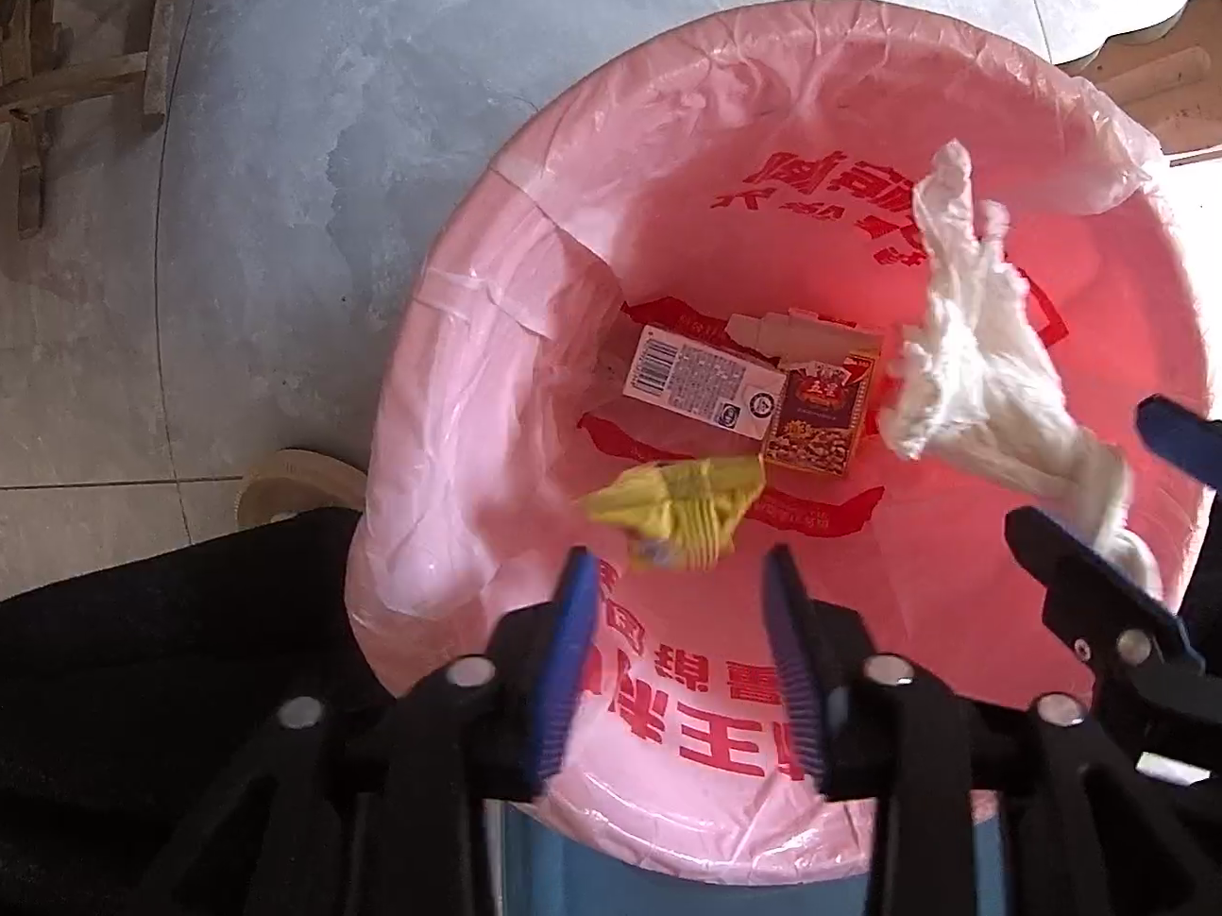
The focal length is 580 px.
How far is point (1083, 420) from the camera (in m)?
0.195
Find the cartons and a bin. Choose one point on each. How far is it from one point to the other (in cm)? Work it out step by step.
Cartons: pixel (741, 401), depth ~ 31.8 cm
Bin: pixel (456, 345), depth ~ 11.3 cm
Gap in the image plane ~ 7.9 cm
Depth gap = 31.8 - 11.3 = 20.5 cm
Straight-line distance = sqrt(gap in the image plane**2 + depth gap**2) = sqrt(7.9**2 + 20.5**2) = 22.0 cm
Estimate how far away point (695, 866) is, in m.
0.139
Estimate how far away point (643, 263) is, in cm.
24.5
